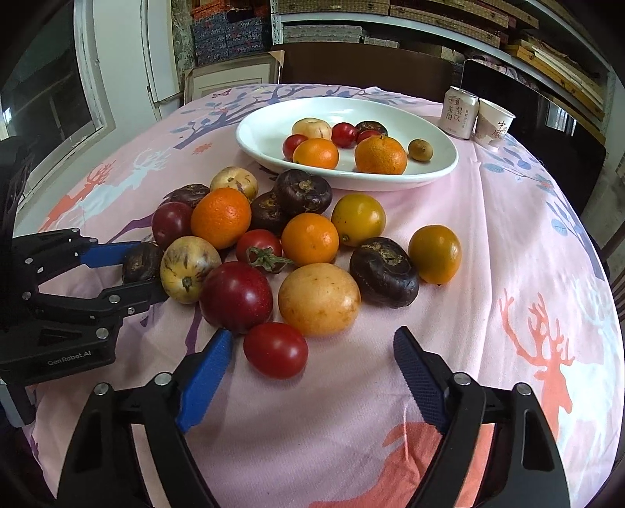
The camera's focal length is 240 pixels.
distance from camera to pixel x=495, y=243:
16.8 cm
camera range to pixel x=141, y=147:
31.1 cm
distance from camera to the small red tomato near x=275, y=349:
10.4 cm
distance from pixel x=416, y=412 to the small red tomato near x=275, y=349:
7.9 cm
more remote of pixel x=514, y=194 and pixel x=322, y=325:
Pixel x=514, y=194
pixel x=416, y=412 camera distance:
9.8 cm
